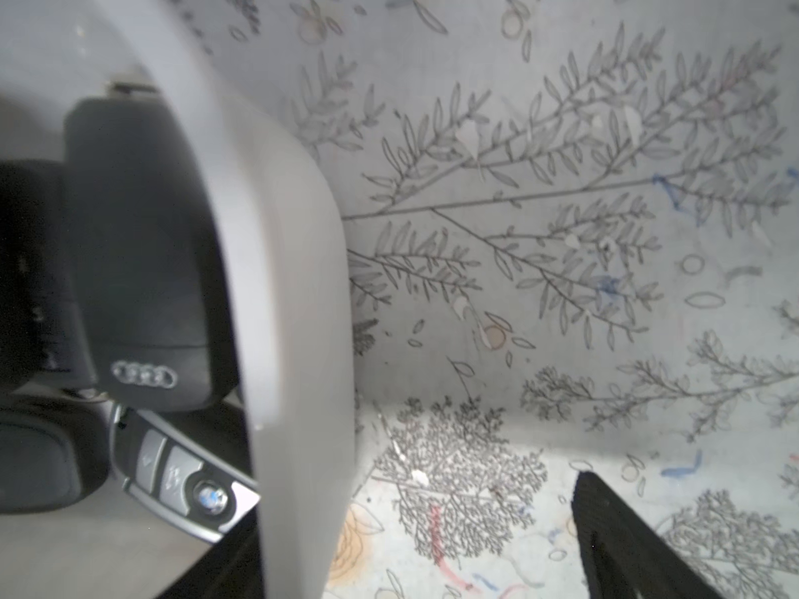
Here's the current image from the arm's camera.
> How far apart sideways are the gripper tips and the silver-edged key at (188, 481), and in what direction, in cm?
Left 7.8 centimetres
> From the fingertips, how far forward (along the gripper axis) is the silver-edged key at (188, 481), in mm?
5 millimetres
